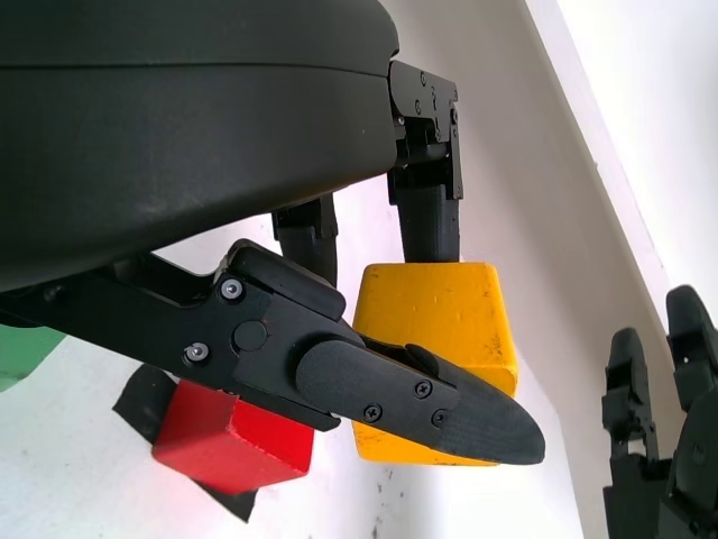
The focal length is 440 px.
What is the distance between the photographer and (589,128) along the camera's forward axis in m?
0.48

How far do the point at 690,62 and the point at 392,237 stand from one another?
397mm

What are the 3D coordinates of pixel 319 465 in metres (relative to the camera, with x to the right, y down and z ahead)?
(-0.023, 0.119, 0.260)

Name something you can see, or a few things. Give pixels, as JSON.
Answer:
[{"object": "yellow block", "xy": [432, 337]}]

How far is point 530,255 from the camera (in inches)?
27.21

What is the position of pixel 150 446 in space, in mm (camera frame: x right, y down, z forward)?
(-86, 75, 182)

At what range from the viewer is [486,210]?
26.16 inches

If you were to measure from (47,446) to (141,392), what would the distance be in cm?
4.1

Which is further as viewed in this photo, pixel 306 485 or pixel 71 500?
pixel 306 485

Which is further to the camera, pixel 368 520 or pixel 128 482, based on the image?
pixel 368 520

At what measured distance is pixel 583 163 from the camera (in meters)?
0.59

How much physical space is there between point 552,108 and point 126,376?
0.56 meters

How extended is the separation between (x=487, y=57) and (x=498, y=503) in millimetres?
511

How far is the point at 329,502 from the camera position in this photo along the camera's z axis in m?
0.26

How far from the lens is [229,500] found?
7.97 inches

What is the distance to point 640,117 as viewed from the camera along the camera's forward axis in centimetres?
53.4

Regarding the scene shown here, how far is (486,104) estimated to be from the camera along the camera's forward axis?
0.57 m

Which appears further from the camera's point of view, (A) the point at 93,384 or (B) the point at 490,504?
(B) the point at 490,504
